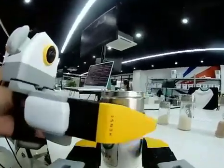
Looking through the camera, the laptop @ <98, 75> is about 0.902 m away.
In the real scene, the laptop @ <98, 75> and the table @ <202, 133> are separated by 0.843 m, point to point.
Between the table @ <202, 133> and pixel <102, 16>, the more distant from the lens is pixel <102, 16>.
The range offset of pixel <185, 19> beyond pixel <52, 59> is 1.387 m.
Pixel <196, 134> is farther from the camera than pixel <137, 118> by 0.133 m.
Along the camera's viewing axis, pixel <164, 86> is 3.629 m out.
Pixel <151, 81> is at a depth of 5.508 m.
